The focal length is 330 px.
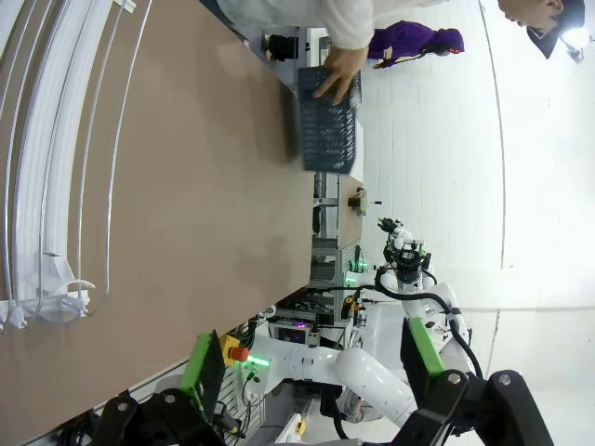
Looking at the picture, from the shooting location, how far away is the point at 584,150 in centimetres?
346.8

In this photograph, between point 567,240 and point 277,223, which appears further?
point 567,240

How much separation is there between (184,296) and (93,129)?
28.9 cm

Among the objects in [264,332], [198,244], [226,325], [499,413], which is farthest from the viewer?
[264,332]

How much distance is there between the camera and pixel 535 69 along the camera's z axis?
12.376ft

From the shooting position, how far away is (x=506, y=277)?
150.38 inches

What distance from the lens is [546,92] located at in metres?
3.71

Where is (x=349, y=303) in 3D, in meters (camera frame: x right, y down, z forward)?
(0.401, 0.562, 2.948)

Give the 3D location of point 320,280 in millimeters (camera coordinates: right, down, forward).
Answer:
(142, 352, 2959)

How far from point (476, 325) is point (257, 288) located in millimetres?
4074

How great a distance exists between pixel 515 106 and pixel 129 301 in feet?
17.04

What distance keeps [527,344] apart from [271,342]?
414.8 centimetres

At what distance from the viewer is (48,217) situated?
262 mm

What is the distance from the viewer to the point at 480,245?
13.061 ft

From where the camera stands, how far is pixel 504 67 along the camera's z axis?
3.96m

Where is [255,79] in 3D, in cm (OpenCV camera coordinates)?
(-10.9, -35.8, 68.4)

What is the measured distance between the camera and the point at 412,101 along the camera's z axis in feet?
14.26

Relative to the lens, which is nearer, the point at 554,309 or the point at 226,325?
the point at 226,325

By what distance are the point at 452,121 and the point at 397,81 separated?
0.99 meters

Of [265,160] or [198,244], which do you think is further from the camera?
[265,160]

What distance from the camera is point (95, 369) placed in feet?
1.07

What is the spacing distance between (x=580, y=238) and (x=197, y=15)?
494.2 centimetres

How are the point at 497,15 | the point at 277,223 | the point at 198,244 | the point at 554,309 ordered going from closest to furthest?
the point at 198,244, the point at 277,223, the point at 554,309, the point at 497,15
